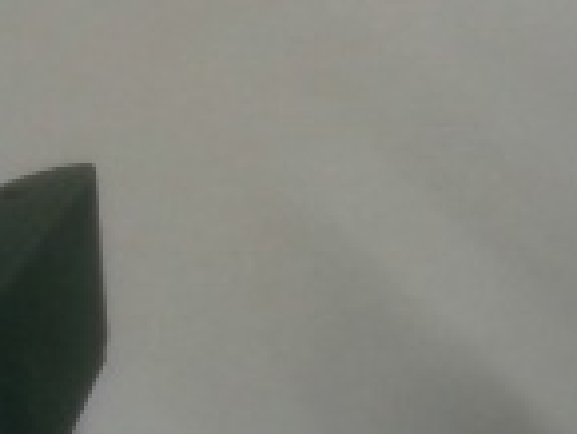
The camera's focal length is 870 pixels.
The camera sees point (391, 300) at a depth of 159 mm.
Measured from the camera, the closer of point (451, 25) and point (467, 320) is point (467, 320).
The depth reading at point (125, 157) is 185 mm.
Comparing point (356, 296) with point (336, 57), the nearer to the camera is point (356, 296).
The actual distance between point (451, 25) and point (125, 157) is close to 78 mm.
